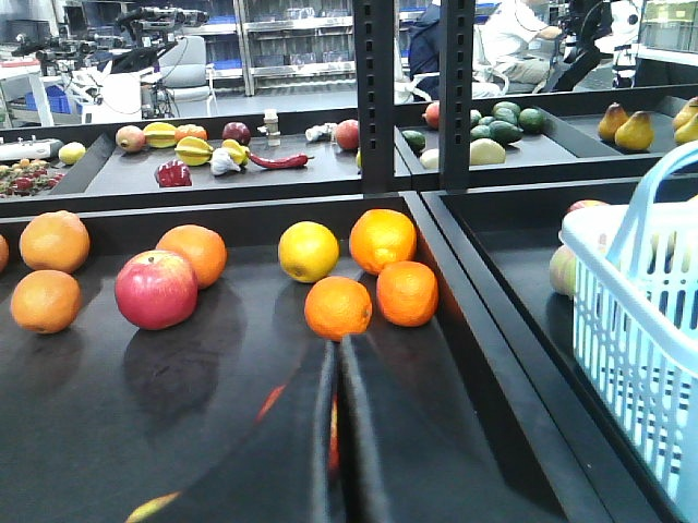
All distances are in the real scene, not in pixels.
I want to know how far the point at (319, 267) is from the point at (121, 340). 256 millimetres.
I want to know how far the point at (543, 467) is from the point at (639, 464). 125 millimetres.
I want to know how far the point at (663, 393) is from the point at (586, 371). 148 millimetres.
